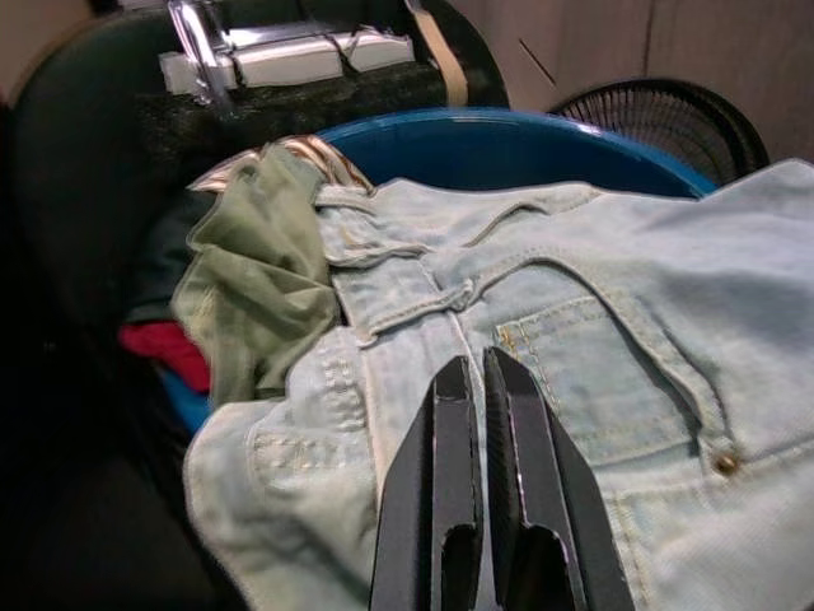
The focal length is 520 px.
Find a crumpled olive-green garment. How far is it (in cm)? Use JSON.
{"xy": [247, 274], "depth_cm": 23.3}
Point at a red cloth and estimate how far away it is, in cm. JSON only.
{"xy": [165, 354], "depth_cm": 21.6}
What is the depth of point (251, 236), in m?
0.247
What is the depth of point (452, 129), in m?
0.387
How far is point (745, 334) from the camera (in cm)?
17.3
